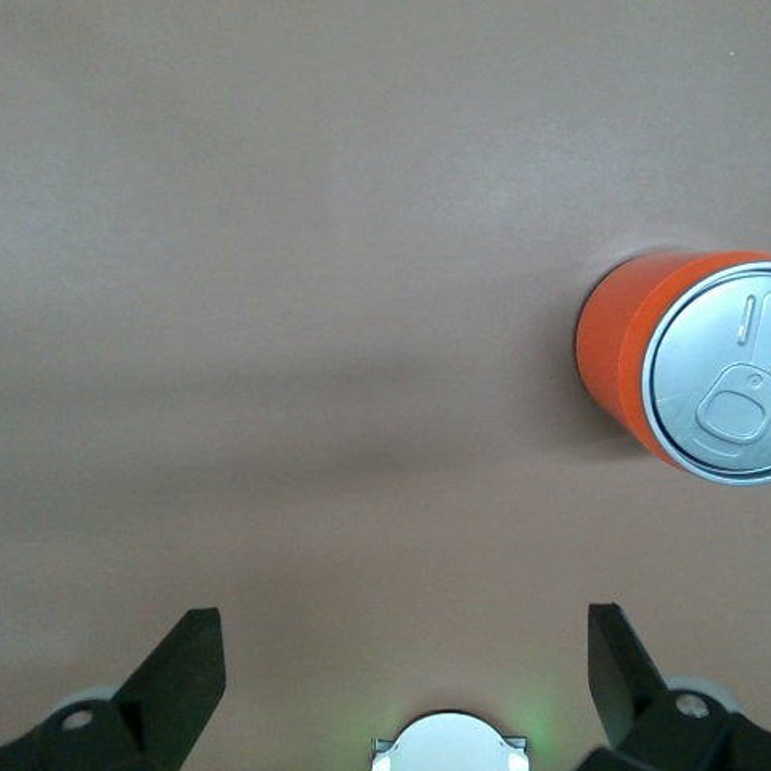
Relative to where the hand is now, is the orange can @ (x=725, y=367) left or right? right
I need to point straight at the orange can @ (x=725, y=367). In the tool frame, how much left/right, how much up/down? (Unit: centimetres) right: 21.6cm, up: 4.1cm
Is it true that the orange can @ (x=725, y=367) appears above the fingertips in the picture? yes
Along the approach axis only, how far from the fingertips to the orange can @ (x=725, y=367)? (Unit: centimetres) 29.3cm
